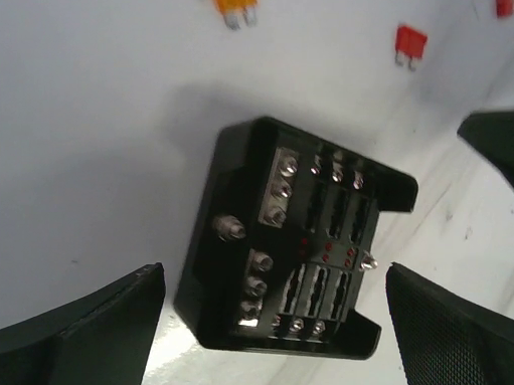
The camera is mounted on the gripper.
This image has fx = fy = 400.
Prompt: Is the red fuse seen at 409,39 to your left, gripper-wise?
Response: No

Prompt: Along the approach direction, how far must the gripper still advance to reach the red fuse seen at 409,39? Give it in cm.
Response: Still 12.3cm.

